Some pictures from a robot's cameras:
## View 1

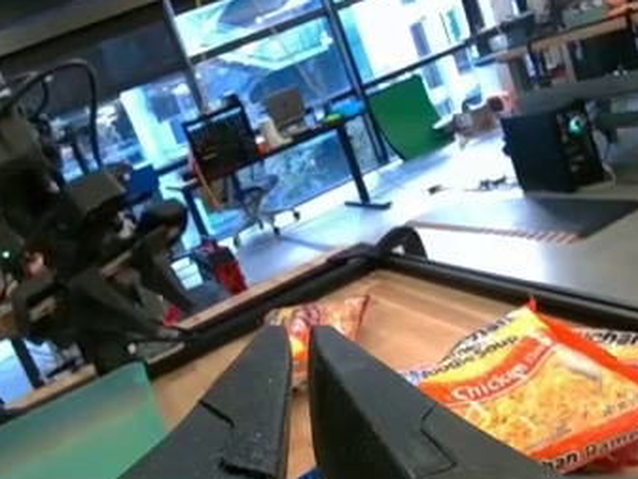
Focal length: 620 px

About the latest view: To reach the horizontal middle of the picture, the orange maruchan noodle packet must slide left.
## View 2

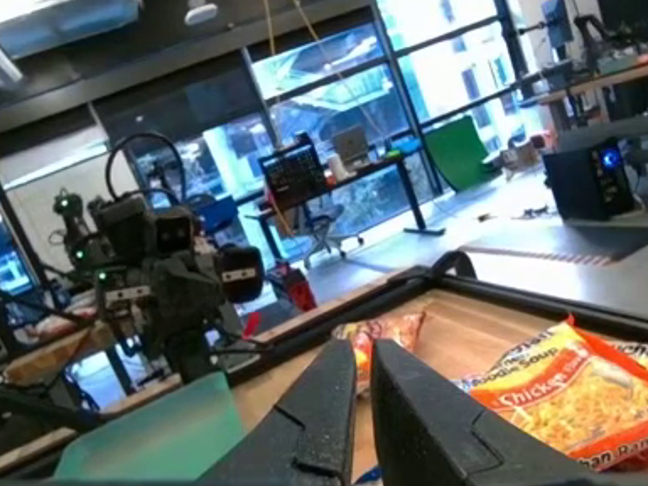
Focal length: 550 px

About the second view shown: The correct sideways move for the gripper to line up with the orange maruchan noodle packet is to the right.
